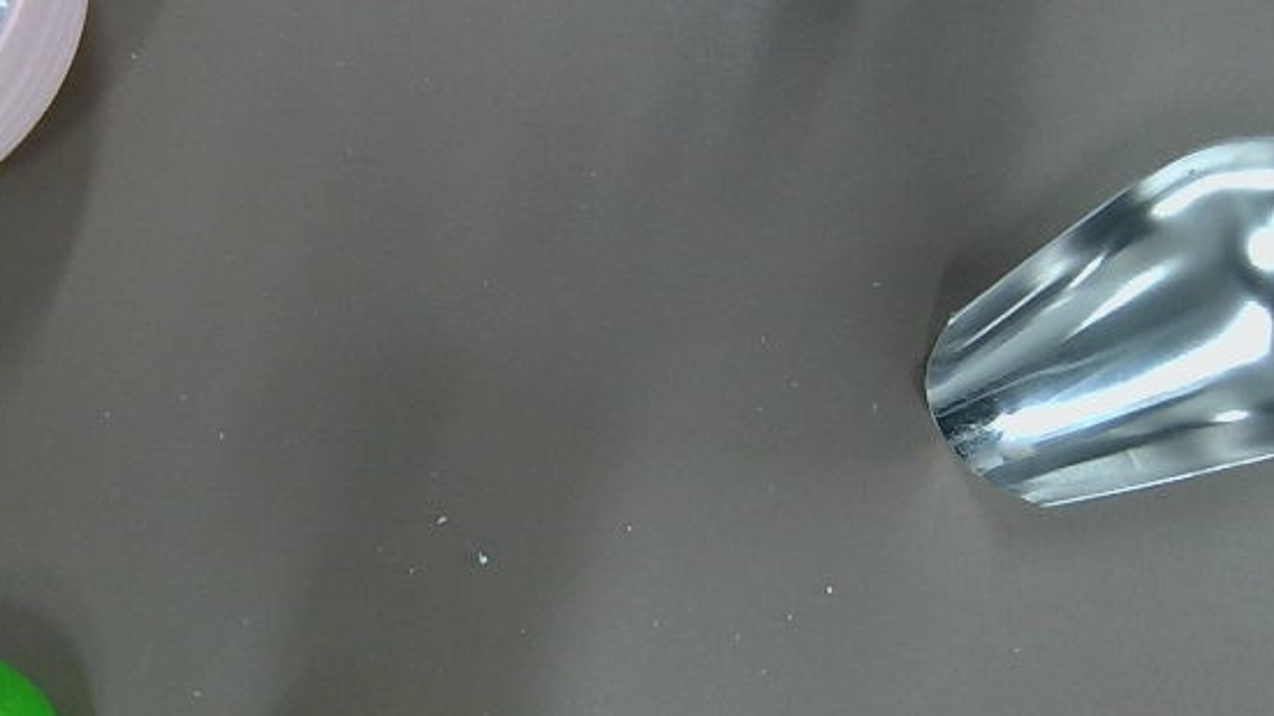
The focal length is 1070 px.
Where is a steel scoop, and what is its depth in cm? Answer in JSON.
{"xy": [1145, 355], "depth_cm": 34.6}
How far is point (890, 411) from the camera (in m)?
0.369
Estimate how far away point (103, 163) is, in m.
0.383
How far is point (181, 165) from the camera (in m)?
0.382
